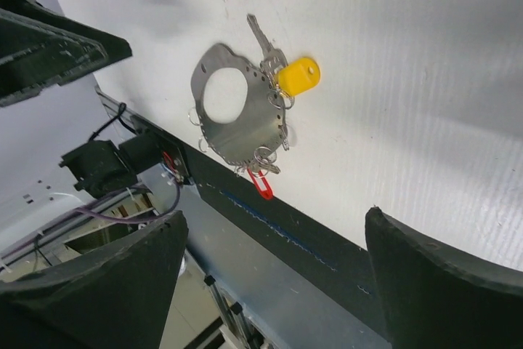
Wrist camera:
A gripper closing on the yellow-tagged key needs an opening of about 2.2 cm.
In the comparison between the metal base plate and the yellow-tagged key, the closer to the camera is the yellow-tagged key.
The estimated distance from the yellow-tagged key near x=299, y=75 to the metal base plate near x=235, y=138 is 14.2 cm.
